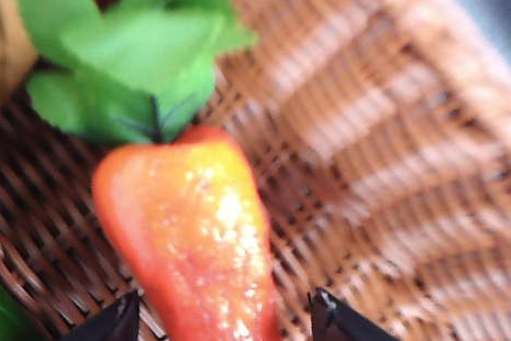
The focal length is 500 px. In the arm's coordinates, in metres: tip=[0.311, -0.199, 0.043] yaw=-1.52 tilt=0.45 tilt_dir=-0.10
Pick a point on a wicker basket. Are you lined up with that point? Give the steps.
Wicker basket: at (412, 171)
Spot straight below the gripper: (226, 306)
Offset right in the image ~ 0.051 m
Offset up in the image ~ 0.036 m
Image right, in the arm's axes = (cos(yaw), sin(yaw)) = (cos(-1.52), sin(-1.52)) = (0.051, -0.999)
Image up, in the arm's axes = (-sin(yaw), cos(yaw)) = (0.999, 0.051)
Move = offset right * image right + offset up * image up = 0.051 * (0.051, -0.999) + 0.036 * (0.999, 0.051) = (0.039, -0.049) m
Target = tip + move = (0.311, -0.199) + (0.039, -0.049) = (0.350, -0.248) m
Distance to move = sqrt(0.039**2 + (-0.049)**2) = 0.063 m
Lined up (within 0.02 m)? 0.063 >= 0.02, so no
